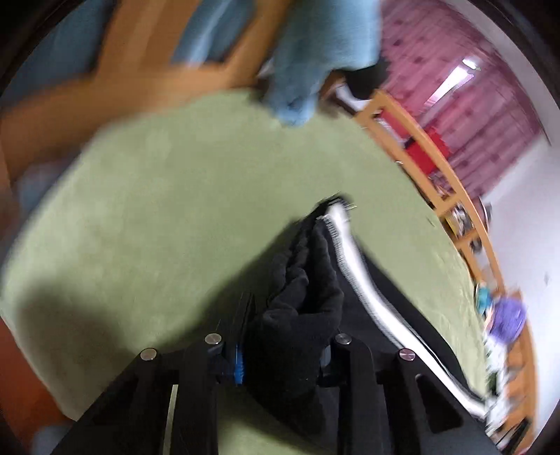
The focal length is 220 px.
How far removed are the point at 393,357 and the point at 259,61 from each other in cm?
51.6

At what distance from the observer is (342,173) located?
0.437m

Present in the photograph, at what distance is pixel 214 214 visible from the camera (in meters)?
0.188

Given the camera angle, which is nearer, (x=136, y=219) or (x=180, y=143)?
(x=136, y=219)

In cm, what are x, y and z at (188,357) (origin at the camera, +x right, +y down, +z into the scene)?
(-3.2, 4.1, 6.5)

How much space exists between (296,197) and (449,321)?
54.6 centimetres

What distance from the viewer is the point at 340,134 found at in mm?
644

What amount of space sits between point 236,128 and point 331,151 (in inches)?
11.14

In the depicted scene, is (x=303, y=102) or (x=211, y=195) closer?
(x=211, y=195)

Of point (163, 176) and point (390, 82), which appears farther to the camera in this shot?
point (390, 82)

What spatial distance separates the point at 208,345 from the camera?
0.238 ft

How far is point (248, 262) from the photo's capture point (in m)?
0.181

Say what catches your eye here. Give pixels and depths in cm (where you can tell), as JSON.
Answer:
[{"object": "pants", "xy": [304, 280]}, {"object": "bed cover", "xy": [174, 209], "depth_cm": 16.5}]

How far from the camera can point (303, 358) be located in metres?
0.078

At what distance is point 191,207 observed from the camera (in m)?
0.176

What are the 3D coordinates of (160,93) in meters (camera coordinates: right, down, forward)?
(-0.169, -0.214, 0.220)

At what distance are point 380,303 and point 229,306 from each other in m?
0.175

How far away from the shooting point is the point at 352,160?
54.8cm
